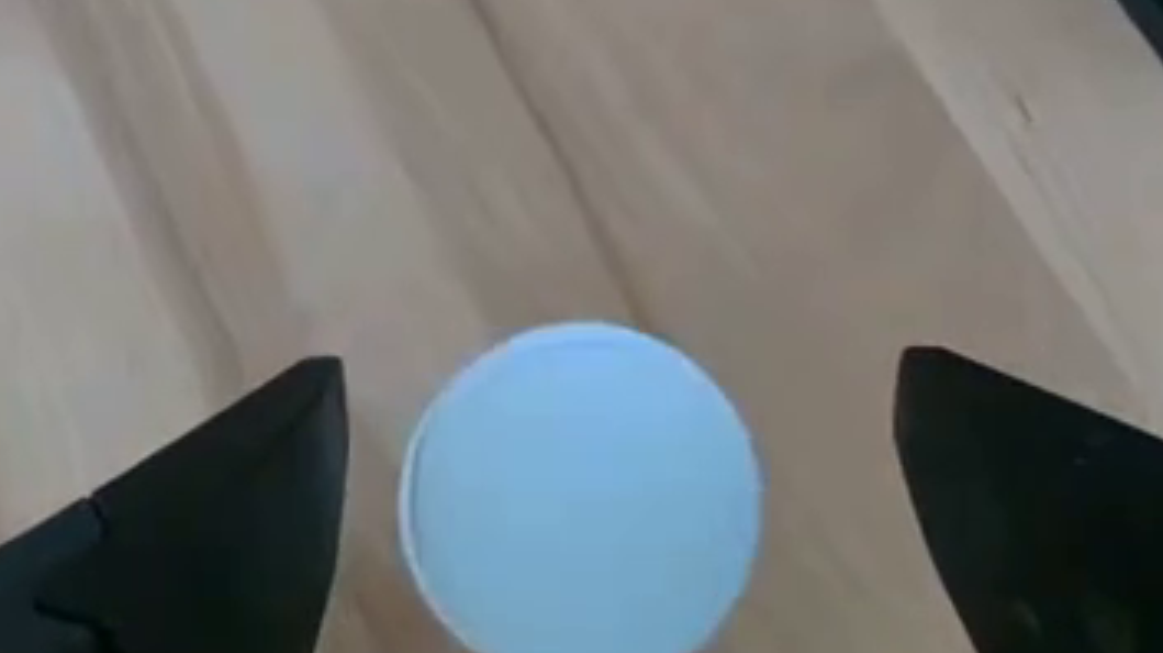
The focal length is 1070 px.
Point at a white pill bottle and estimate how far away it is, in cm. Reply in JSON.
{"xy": [578, 502], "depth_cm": 10.3}
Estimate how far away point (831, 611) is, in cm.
16.8
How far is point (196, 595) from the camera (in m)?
0.07
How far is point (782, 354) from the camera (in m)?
0.18
